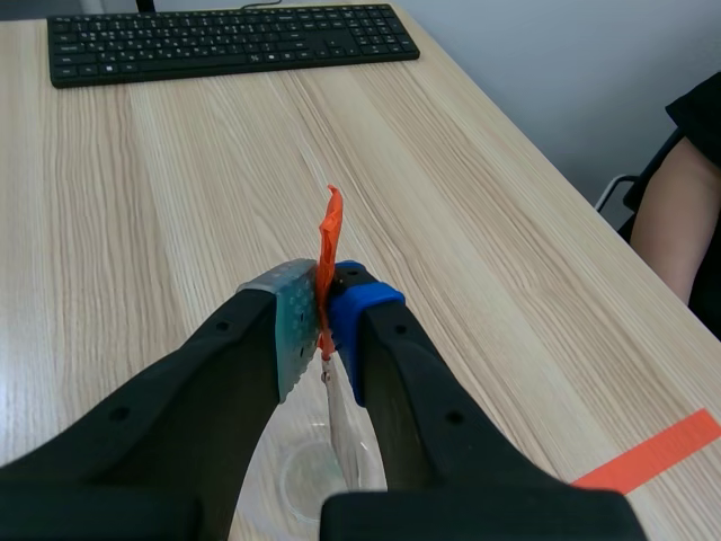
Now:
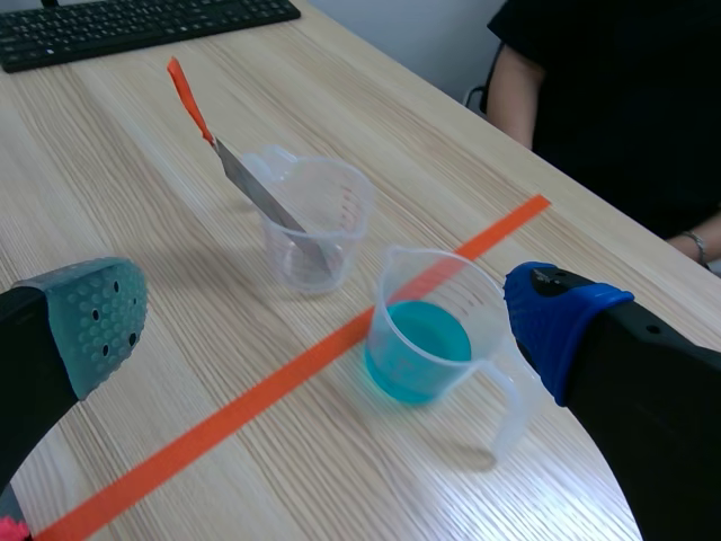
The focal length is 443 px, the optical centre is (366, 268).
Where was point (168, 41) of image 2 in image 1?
[249, 70]
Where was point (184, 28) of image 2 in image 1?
[272, 57]
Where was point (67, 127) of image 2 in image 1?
[86, 173]
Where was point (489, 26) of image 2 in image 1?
[668, 108]
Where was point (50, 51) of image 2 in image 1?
[109, 68]
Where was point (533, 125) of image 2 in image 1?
[701, 258]
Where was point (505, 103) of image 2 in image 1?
[667, 219]
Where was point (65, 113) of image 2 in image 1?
[94, 151]
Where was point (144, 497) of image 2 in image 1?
out of view
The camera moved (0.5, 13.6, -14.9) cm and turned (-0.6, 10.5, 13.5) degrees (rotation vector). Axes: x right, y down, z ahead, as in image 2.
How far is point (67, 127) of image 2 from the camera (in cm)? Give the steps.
Match in image 1: (86, 173)
Lens distortion: small
Without the rotation = (86, 173) rotated by (0.6, -10.5, -13.5) degrees = (-63, 242)
Shift in x = -63 − 67 = -130 px
Pixels from centre = -63 − 366 = -429 px
Depth = (focal length × move right − pixels from centre × move ahead) / shift = (443 × 0.5 − (-429) × (-14.9)) / (-130) = (221.5 − 6392.1) / (-130) = -6170.6 / (-130) = 47.5 cm
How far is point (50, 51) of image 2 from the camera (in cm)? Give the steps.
Match in image 1: (109, 68)
Lens distortion: small
Without the rotation = (109, 68) rotated by (0.6, -10.5, -13.5) degrees = (-65, 118)
Shift in x = -65 − 50 = -115 px
Pixels from centre = -65 − 366 = -431 px
Depth = (focal length × move right − pixels from centre × move ahead) / shift = (443 × 0.5 − (-431) × (-14.9)) / (-115) = (221.5 − 6421.9) / (-115) = -6200.4 / (-115) = 53.9 cm
